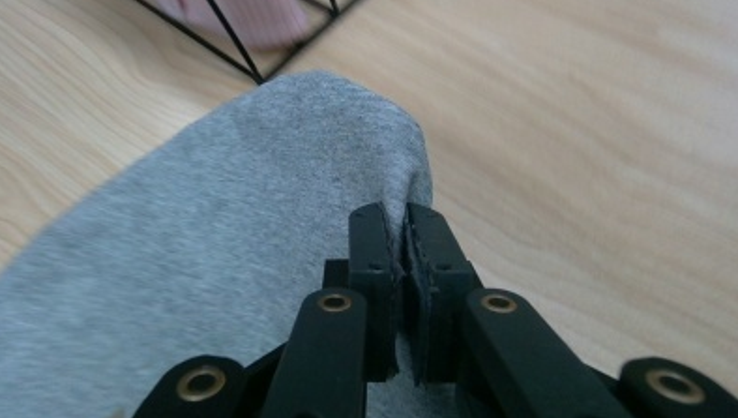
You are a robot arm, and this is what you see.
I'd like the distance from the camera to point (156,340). About 6.1 inches.
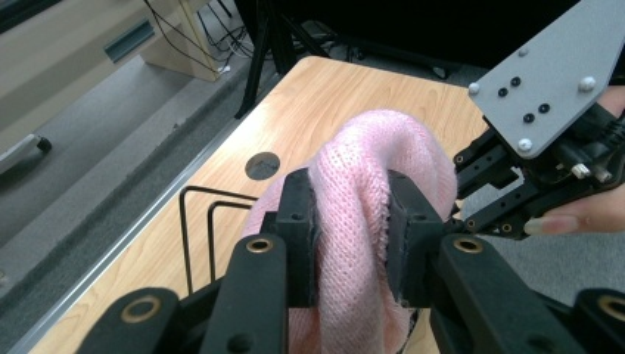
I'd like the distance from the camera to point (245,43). About 68.6 inches.
